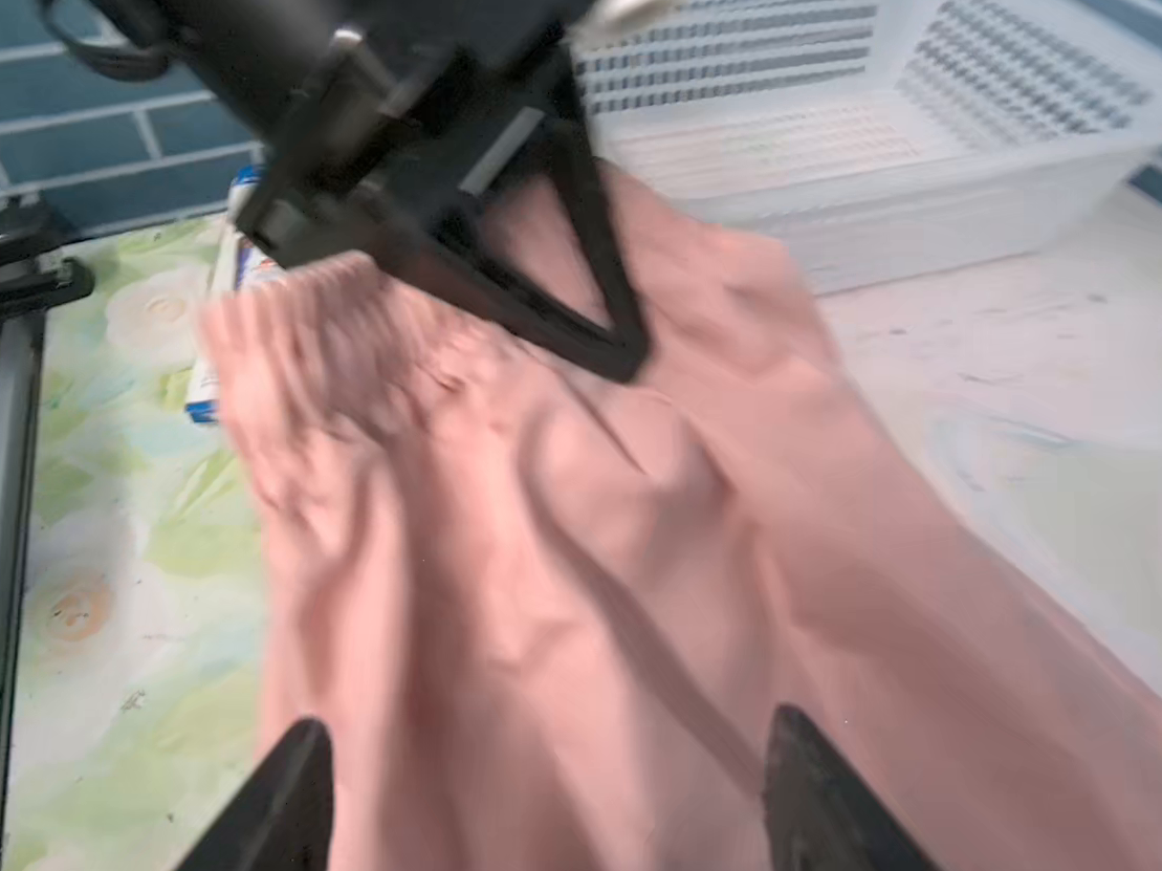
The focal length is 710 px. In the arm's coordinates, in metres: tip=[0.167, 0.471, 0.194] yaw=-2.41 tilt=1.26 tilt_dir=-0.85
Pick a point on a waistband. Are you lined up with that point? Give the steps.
Waistband: at (344, 313)
Where the gripper would land, going straight down: below the picture
Error right in the picture ≈ -0.041 m
Error up in the picture ≈ 0.088 m
Picture right, in the arm's axes = (cos(yaw), sin(yaw)) = (cos(-2.41), sin(-2.41)) = (-0.744, -0.668)
Picture up, in the arm's axes = (-sin(yaw), cos(yaw)) = (0.668, -0.744)
Move = error right × picture right + error up × picture up = -0.041 × (-0.744, -0.668) + 0.088 × (0.668, -0.744) = (0.089, -0.038) m
Goal = tip + move = (0.167, 0.471) + (0.089, -0.038) = (0.256, 0.433) m
Length of the move = √(0.089² + (-0.038)²) = 0.097 m
Lined up (within 0.02 m)? 0.097 ≥ 0.02, so no
